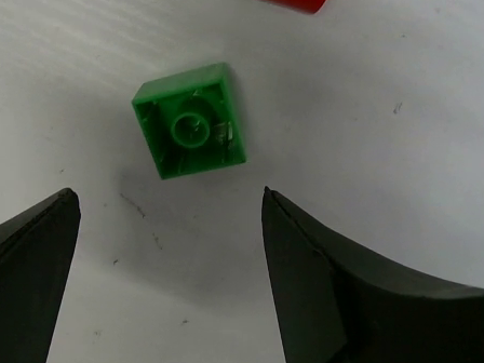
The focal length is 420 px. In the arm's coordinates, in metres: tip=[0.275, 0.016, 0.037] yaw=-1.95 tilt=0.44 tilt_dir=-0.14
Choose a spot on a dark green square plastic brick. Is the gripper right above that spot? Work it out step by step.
Dark green square plastic brick: at (185, 110)
Where the gripper would land: (180, 161)
Error right in the image ≈ 0.005 m
Error up in the image ≈ 0.031 m
Image right, in the arm's axes = (cos(yaw), sin(yaw)) = (cos(-1.95), sin(-1.95)) = (-0.370, -0.929)
Image up, in the arm's axes = (-sin(yaw), cos(yaw)) = (0.929, -0.370)
Move = error right · image right + error up · image up = 0.005 · (-0.370, -0.929) + 0.031 · (0.929, -0.370) = (0.027, -0.016) m
Goal = tip + move = (0.275, 0.016) + (0.027, -0.016) = (0.302, 0.000) m
Distance to move = √(0.027² + (-0.016)²) = 0.031 m
Lined up (within 0.02 m)? 0.031 ≥ 0.02, so no
